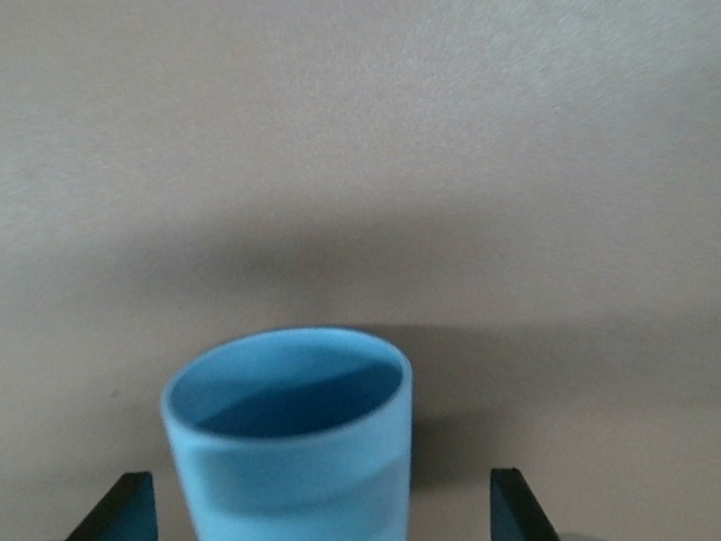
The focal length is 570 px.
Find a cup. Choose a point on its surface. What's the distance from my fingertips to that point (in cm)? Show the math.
Where the fingertips would meet: pixel (324, 484), depth ≈ 16.4 cm
Cup: pixel (288, 422), depth ≈ 20.8 cm
Ahead = object depth - fingertip depth = 20.8 - 16.4 = 4.4 cm
Right of the fingertips ≈ -1.6 cm
Down from the fingertips ≈ -0.6 cm
Total distance = √(ahead² + right² + down²) = √(4.4² + (-1.6)² + (-0.6)²) = 4.7 cm
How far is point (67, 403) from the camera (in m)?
0.23
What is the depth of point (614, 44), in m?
0.18
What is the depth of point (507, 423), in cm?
21.3
